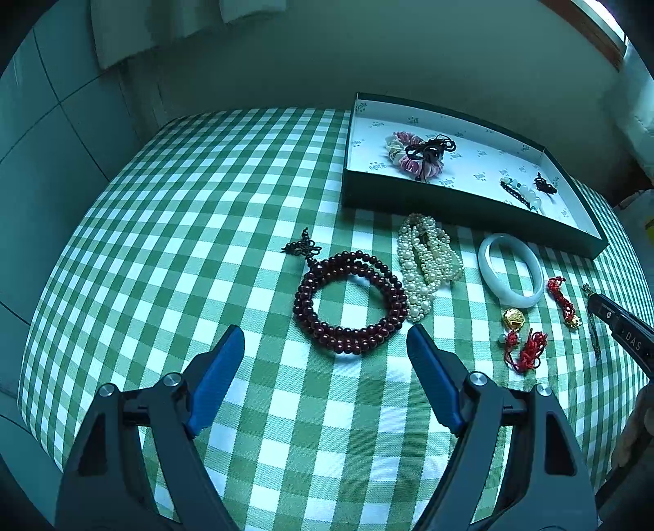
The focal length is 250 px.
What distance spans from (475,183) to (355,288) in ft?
0.63

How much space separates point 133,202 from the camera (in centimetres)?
20.8

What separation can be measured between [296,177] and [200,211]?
9.1cm

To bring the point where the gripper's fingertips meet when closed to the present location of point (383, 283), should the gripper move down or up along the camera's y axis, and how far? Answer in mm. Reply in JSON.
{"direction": "up", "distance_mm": 24}

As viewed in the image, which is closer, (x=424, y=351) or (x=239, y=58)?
(x=424, y=351)

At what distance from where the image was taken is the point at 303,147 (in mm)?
252

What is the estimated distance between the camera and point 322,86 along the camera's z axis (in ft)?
1.39

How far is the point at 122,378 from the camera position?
0.12 m

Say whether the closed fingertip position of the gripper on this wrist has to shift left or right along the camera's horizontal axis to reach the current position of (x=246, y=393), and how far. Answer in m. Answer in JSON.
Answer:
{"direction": "left", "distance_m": 0.042}

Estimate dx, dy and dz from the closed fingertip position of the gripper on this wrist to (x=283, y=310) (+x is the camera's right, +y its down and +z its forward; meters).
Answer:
(-0.025, -0.008, 0.017)

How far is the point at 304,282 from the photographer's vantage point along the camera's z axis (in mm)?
148

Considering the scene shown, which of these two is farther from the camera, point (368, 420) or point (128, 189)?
point (128, 189)

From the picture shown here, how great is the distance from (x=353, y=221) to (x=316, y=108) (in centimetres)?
24.4

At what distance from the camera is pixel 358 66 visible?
14.75 inches

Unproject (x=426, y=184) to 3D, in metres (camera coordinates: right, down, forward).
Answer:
(0.072, -0.058, 0.163)

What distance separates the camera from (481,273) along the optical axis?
16.6 cm

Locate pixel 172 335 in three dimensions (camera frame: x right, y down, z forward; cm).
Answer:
(-9.8, 4.5, 13.5)

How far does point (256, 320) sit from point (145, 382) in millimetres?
87

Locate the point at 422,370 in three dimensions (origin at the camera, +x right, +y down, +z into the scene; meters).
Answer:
(0.040, 0.043, 0.092)

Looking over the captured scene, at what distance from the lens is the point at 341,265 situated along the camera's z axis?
0.521 ft

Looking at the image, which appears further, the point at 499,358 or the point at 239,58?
the point at 239,58

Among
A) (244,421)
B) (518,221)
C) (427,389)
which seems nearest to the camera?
(427,389)

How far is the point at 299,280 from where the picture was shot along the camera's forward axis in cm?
16.0

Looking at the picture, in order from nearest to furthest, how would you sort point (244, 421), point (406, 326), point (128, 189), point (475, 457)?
point (475, 457) → point (244, 421) → point (406, 326) → point (128, 189)

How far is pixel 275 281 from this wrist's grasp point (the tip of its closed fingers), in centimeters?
4.9

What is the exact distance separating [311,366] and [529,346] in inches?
5.65
